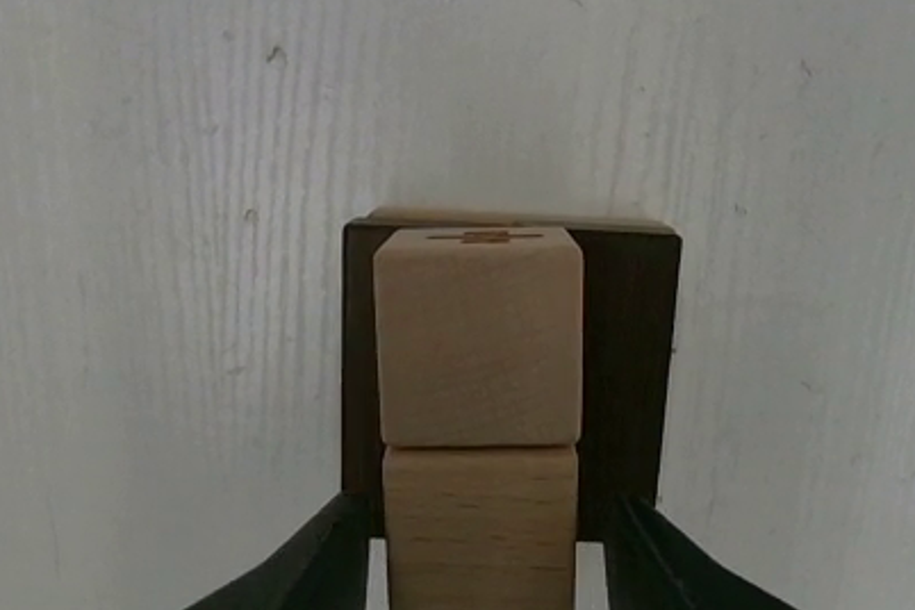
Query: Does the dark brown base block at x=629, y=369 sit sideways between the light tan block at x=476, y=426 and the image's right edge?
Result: yes
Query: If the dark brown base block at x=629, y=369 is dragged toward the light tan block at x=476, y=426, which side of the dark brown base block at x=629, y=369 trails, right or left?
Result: right
